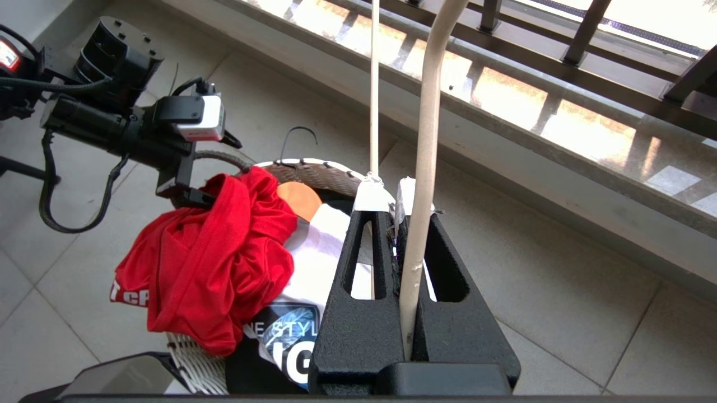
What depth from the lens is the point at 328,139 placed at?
916mm

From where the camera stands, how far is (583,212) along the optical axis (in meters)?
0.650

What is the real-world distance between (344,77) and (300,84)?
0.266 metres

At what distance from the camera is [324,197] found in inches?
21.26

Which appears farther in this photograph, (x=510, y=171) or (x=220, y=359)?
(x=510, y=171)

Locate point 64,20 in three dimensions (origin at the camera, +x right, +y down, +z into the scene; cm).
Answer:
(-98.7, -60.3, 119.9)

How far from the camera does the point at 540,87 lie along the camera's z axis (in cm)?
54.1

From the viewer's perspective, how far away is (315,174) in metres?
0.524

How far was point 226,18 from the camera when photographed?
2.887 ft

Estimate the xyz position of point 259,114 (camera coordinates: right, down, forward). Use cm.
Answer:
(-27.5, -23.7, 98.6)

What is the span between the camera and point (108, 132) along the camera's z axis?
348mm

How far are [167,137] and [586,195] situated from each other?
0.605 meters

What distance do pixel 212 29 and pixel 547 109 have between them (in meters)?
0.938

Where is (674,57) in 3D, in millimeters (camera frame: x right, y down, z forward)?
(404, -186, 466)

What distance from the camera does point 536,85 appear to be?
542 millimetres

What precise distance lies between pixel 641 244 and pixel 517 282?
0.715ft

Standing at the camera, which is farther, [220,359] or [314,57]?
[314,57]

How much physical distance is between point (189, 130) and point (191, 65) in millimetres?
881

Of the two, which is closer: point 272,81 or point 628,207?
point 628,207

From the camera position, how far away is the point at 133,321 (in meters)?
0.868

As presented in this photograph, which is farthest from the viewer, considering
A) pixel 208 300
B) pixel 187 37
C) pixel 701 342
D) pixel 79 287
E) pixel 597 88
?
pixel 187 37

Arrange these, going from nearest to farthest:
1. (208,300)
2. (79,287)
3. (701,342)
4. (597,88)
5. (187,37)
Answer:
(208,300), (597,88), (701,342), (79,287), (187,37)

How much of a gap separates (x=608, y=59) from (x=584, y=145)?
0.115m
